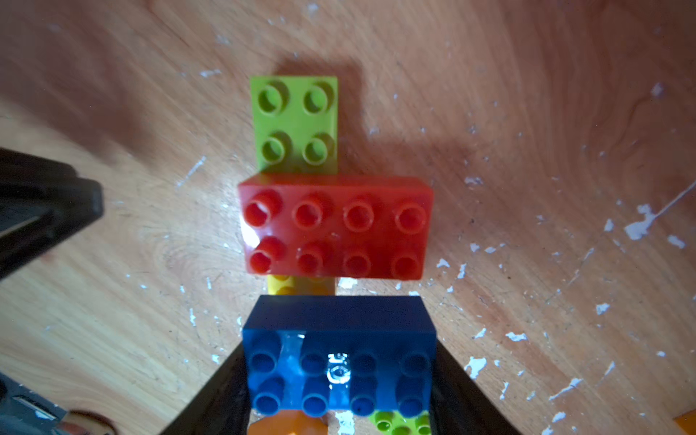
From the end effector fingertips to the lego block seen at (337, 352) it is 0.017 m.
